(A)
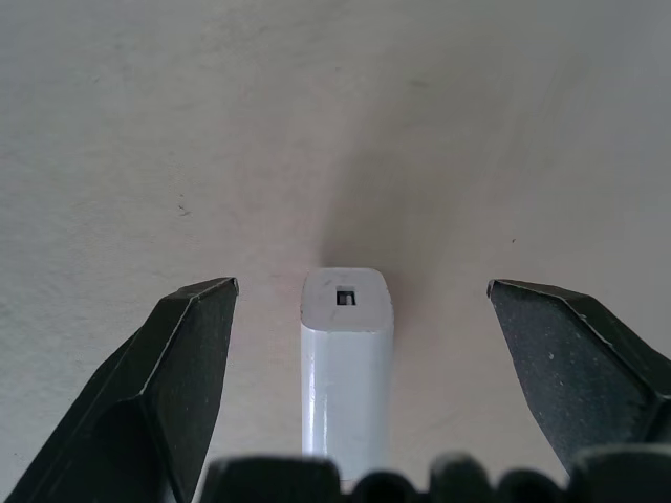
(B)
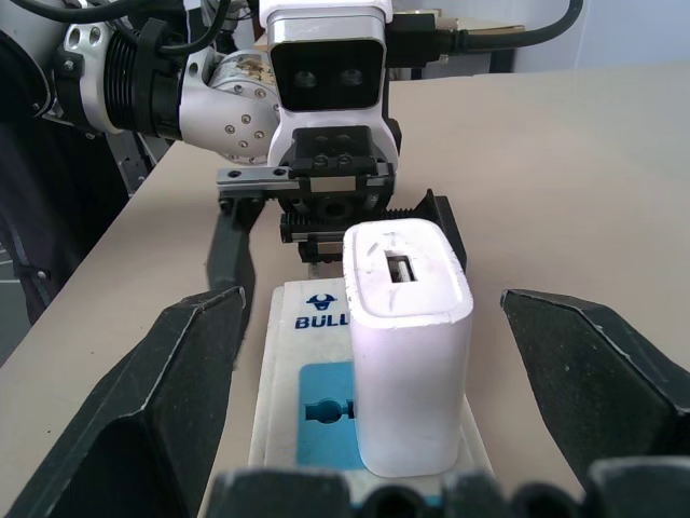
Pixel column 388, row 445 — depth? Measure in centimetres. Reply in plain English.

10.4 cm, roughly.

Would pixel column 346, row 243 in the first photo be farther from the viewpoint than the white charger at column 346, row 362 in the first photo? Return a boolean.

true

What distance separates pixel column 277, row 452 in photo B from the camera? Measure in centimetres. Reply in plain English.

Depth: 11.6 cm.

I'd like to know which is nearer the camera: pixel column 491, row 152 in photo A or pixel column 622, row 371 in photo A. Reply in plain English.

Pixel column 622, row 371 in photo A is nearer the lens.

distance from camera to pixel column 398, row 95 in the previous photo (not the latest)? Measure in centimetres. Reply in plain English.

Estimated at 11.0 cm.

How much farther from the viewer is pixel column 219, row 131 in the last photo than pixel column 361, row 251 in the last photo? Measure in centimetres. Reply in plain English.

14.6 cm more distance.

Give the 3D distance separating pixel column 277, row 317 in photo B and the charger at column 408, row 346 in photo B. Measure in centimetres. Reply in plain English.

Approximately 7.6 cm.

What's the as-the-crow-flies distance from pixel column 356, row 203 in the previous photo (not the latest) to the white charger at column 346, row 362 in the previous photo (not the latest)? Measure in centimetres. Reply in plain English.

~4.5 cm

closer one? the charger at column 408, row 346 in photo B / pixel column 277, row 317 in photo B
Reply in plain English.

Closer: the charger at column 408, row 346 in photo B

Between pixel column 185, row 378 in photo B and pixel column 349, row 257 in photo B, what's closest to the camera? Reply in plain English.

The nearer one is pixel column 185, row 378 in photo B.

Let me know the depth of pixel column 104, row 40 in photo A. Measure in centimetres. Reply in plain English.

About 10.3 cm from the camera.

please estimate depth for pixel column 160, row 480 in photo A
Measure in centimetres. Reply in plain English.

6.4 cm.

